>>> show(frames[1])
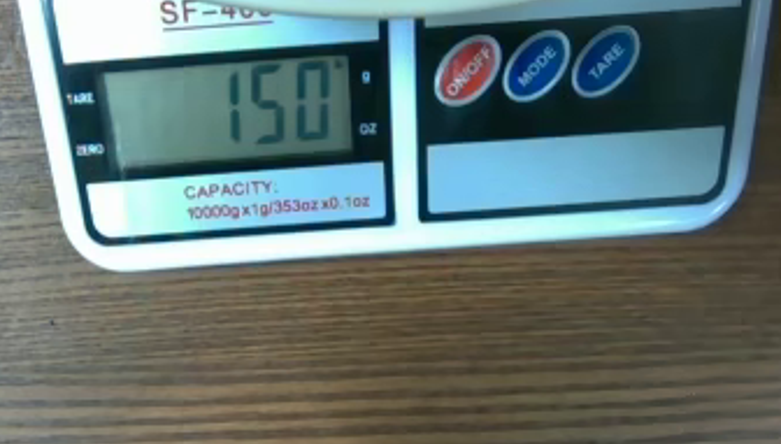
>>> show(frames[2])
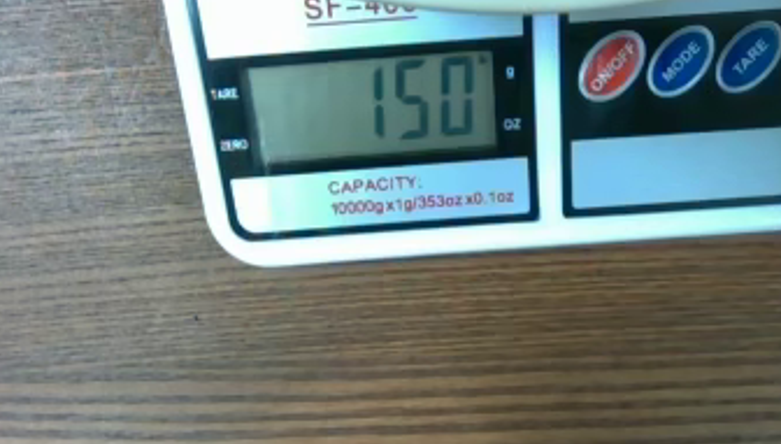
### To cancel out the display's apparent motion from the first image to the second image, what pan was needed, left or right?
right

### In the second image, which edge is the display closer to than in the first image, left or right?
right

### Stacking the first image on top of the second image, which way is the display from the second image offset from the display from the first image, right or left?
right

